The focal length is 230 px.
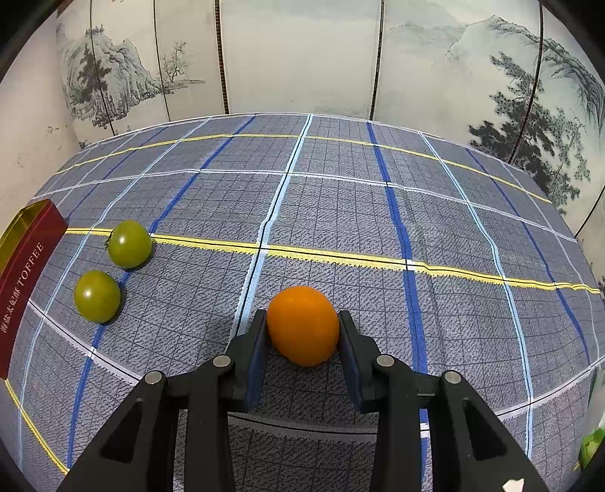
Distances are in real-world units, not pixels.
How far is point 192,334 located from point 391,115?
769 mm

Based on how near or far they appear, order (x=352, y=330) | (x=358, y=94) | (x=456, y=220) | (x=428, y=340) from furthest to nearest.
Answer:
(x=358, y=94) → (x=456, y=220) → (x=428, y=340) → (x=352, y=330)

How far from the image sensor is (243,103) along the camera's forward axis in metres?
0.65

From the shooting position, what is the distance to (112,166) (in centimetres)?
28.8

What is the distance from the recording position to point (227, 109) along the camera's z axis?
0.68 meters

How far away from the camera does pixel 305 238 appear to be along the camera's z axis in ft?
0.56

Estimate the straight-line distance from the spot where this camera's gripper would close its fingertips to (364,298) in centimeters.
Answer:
4.1

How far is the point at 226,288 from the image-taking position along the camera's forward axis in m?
0.14

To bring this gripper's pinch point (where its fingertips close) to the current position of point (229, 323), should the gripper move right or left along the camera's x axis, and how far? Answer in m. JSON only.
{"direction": "left", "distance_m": 0.043}

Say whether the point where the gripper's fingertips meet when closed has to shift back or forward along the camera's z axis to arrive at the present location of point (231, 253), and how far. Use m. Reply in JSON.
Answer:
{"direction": "forward", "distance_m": 0.031}

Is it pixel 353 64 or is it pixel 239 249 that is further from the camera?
pixel 353 64

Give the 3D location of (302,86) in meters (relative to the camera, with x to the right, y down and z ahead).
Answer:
(0.006, -0.538, 0.587)

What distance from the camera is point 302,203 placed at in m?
0.20

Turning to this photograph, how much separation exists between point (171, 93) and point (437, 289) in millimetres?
1205

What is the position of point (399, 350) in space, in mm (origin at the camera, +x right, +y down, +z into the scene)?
(56, 53, 116)

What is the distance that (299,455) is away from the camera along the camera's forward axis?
8.1cm

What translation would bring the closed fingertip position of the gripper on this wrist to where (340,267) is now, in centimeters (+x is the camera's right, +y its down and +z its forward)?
(2.5, -3.0, 2.5)

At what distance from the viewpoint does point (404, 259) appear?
0.16m

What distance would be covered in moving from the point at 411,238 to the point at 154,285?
0.20 metres

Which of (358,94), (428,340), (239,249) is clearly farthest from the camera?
(358,94)

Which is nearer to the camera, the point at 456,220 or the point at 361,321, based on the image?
the point at 361,321

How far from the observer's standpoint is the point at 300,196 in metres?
0.20

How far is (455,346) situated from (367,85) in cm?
73.0

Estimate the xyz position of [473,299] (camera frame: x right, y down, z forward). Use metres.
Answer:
(0.127, 0.031, 0.133)

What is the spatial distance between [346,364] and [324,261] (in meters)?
0.08

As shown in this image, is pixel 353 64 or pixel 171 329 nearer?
pixel 171 329

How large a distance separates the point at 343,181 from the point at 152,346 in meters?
0.22
